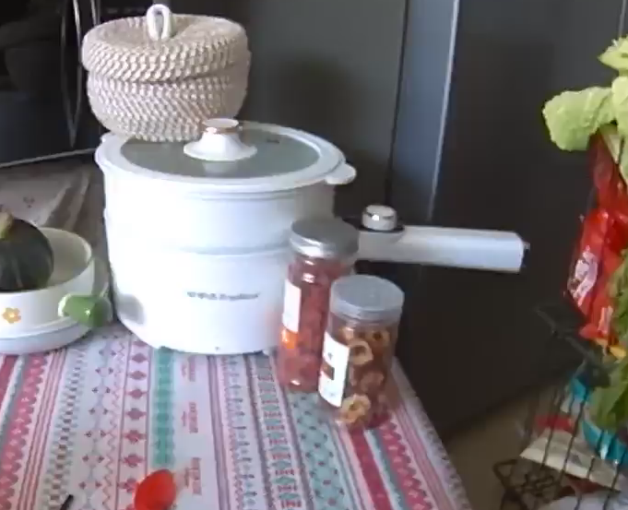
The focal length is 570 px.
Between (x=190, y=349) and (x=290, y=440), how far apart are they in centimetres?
14.6

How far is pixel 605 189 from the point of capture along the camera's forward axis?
54.7cm

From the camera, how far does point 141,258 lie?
0.612 m

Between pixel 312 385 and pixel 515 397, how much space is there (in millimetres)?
671

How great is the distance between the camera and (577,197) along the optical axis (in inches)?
41.89

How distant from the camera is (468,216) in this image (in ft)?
2.808

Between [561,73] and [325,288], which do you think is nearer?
[325,288]

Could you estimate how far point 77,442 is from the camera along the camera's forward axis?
0.515 m

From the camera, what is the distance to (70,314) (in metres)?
0.599

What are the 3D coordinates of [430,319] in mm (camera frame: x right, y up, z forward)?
(153, -82, 889)

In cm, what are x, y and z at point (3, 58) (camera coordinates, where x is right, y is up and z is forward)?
(-35.8, 24.3, 72.7)

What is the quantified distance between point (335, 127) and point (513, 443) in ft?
1.900

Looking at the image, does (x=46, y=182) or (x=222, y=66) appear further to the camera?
(x=46, y=182)

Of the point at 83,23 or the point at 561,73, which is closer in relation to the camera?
the point at 83,23

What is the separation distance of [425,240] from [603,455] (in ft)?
0.927

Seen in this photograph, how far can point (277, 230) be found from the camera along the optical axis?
59.9 centimetres

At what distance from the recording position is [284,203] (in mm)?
592
